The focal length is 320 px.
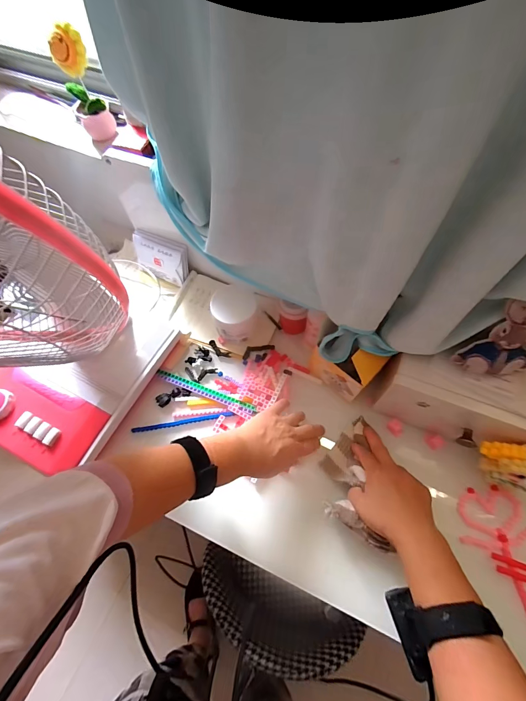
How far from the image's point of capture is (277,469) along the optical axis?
42.4 cm

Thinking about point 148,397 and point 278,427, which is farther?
point 148,397

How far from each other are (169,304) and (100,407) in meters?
0.225

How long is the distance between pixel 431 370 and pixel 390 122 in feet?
0.926

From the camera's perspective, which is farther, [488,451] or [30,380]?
[30,380]

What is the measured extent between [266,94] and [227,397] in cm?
39.0

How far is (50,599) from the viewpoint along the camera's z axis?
21.0cm

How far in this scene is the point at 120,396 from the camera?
0.491 metres

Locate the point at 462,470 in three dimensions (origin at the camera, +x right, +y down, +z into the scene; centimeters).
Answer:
(30.8, 18.5, 50.0)

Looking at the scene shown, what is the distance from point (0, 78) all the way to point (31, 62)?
0.083 m

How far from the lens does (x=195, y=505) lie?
0.434 metres

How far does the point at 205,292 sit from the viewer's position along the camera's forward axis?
2.053 ft

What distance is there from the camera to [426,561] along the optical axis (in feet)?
1.077

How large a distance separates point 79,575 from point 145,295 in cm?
47.0

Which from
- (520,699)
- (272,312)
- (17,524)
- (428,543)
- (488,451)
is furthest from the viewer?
(272,312)

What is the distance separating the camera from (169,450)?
0.316 m

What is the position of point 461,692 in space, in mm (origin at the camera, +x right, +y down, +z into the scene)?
(155, 268, 253)

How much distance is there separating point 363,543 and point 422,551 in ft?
0.366

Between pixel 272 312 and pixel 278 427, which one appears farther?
pixel 272 312

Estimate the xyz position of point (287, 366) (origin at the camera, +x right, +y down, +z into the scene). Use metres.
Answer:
(0.041, 0.027, 0.554)

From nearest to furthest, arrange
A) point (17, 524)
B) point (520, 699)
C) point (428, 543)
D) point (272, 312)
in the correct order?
point (17, 524) → point (520, 699) → point (428, 543) → point (272, 312)

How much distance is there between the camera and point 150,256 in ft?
2.015

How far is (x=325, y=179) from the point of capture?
0.315 meters
